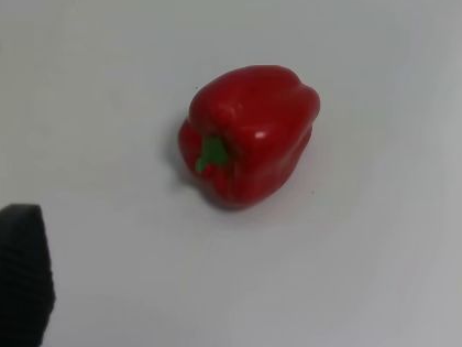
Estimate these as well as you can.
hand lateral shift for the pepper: left: 0.042 m
